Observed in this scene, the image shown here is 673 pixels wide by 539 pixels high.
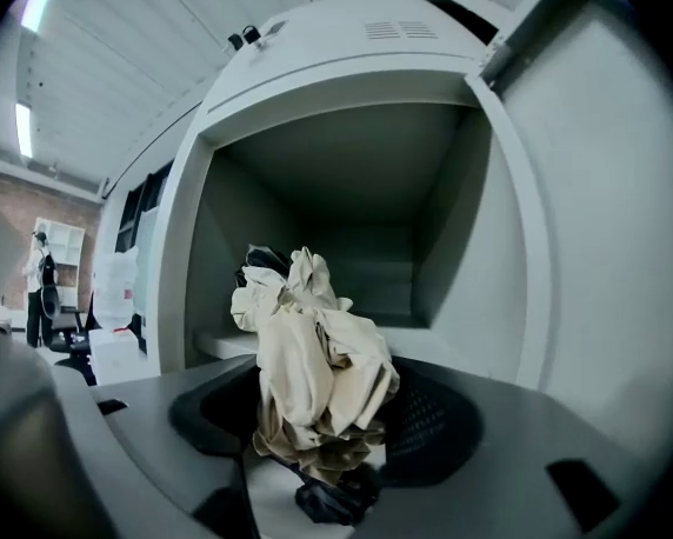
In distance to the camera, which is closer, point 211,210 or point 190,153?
point 190,153

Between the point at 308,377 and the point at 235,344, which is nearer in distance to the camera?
the point at 308,377

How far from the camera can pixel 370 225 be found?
0.45 metres

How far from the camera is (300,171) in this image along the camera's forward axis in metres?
0.23

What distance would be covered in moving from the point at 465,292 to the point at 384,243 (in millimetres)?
312

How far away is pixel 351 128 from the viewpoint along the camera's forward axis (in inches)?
5.83

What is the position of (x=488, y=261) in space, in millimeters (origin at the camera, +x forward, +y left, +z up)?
(115, -119, 5)

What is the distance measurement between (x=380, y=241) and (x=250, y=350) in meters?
0.40

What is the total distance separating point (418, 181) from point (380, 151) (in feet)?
0.33

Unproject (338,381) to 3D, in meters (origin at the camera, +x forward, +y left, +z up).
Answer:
(0.078, -0.001, -0.055)

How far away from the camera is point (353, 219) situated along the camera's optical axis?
416mm

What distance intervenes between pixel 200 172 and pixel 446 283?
0.31 m

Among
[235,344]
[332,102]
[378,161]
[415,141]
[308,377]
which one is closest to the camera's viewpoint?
[308,377]

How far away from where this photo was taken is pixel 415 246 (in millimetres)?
400

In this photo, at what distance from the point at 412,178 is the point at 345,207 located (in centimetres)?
14.9

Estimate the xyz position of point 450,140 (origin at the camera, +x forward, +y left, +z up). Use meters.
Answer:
(0.155, -0.131, 0.144)

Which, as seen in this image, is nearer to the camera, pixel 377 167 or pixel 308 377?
pixel 308 377

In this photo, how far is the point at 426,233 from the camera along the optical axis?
307 mm

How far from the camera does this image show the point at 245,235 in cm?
23.9

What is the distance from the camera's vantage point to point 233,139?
139mm

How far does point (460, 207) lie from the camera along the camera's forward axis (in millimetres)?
162

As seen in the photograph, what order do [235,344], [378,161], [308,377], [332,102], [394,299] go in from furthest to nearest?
[394,299] > [378,161] > [235,344] > [332,102] > [308,377]

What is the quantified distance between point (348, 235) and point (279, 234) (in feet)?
0.67
